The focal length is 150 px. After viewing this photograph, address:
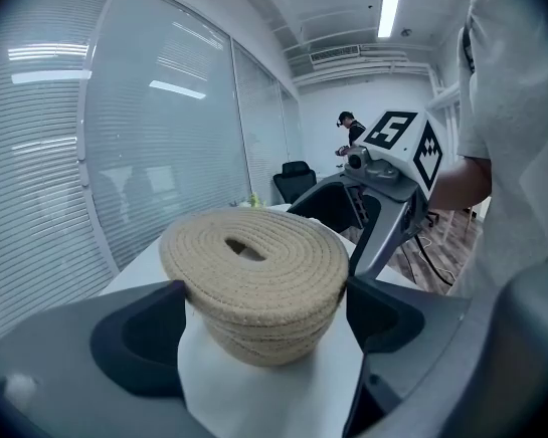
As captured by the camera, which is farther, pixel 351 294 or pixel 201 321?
pixel 201 321

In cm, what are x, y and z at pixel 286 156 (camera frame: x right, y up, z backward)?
(17.7, 91.1, -208.1)

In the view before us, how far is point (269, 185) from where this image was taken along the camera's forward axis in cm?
164.9

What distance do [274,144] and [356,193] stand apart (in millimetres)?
1786

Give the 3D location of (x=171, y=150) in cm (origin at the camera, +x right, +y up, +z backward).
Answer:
(-53.1, 34.9, -64.5)

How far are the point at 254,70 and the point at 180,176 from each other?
1558 mm

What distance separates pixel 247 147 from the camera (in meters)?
1.251

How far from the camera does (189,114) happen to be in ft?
2.293

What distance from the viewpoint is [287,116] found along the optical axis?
2.110 meters

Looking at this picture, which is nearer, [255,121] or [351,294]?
[351,294]

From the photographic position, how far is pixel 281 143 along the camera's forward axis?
191.0cm

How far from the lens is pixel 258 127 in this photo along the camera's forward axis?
4.580ft

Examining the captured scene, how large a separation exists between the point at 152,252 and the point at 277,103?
2.227 meters

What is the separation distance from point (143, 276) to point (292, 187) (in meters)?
1.560

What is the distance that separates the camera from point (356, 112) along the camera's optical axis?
7.832 ft

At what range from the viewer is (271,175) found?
1.700 metres

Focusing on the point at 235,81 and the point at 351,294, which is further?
the point at 235,81
